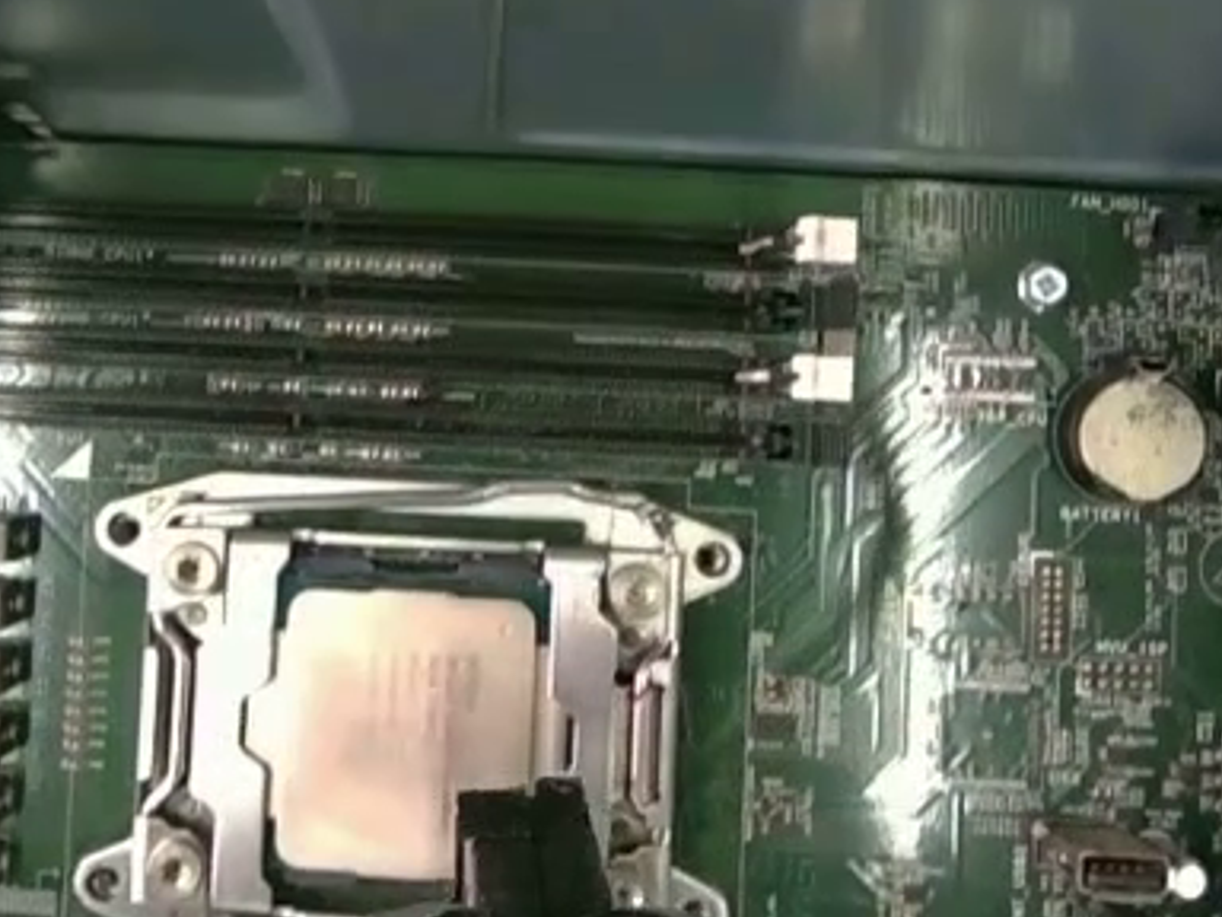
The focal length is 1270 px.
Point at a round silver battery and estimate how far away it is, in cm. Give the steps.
Position in the image: (1128, 428)
Opposite edges: (1078, 382), (1183, 488)
Apparent size = √((1183 - 1078)² + (488 - 382)²) = 149 px
Actual size ≈ 2.3 cm
Depth = focal length · actual size / apparent size = 1270 · 2.3 / 149 = 19.6 cm
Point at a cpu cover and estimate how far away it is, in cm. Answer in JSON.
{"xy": [195, 660], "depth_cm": 19.7}
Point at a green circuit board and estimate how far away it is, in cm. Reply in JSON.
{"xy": [1000, 628], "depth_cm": 20.1}
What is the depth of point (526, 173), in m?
0.204
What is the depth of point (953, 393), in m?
0.203
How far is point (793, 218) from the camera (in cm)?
20.2
